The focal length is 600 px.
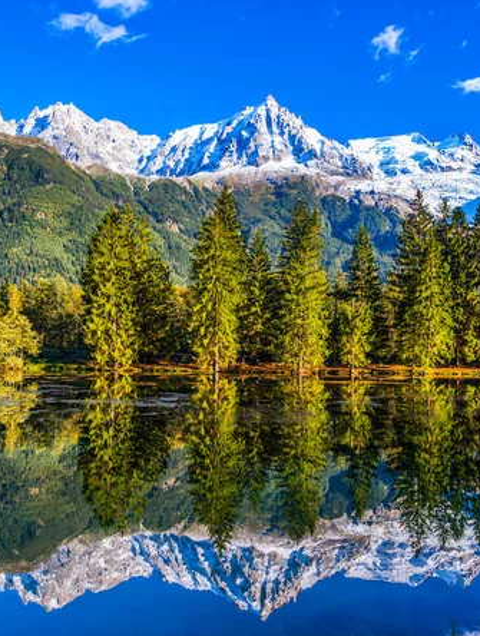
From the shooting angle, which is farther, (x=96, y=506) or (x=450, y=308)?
(x=450, y=308)

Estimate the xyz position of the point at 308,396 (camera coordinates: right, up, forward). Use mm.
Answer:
(5136, -5821, 44613)

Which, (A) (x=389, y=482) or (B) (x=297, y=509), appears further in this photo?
(A) (x=389, y=482)

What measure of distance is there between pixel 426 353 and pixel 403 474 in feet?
155

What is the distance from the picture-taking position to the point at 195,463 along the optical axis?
68.7 feet

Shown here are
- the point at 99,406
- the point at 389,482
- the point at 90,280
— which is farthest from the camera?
the point at 90,280

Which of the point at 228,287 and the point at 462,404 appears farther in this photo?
the point at 228,287

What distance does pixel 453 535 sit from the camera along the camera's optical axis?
43.8 ft

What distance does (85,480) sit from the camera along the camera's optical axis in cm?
1846

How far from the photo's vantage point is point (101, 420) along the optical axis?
31302 millimetres

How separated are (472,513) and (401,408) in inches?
904

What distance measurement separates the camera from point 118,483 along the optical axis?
58.9ft

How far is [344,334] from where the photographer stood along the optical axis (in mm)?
69352

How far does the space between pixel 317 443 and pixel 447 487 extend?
827 cm

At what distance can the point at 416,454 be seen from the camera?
22894 millimetres

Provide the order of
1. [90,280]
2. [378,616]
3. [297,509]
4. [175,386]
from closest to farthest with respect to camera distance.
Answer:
[378,616] → [297,509] → [175,386] → [90,280]

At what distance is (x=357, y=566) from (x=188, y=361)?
209 ft

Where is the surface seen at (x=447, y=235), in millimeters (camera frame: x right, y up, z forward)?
(26029, 10323, 74471)

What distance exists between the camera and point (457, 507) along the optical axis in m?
15.4

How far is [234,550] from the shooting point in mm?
12378

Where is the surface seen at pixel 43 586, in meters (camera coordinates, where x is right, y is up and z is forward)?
(-3.63, -4.97, 11.17)

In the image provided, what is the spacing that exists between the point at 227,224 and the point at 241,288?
26.9 ft

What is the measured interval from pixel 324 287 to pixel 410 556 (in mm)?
53068
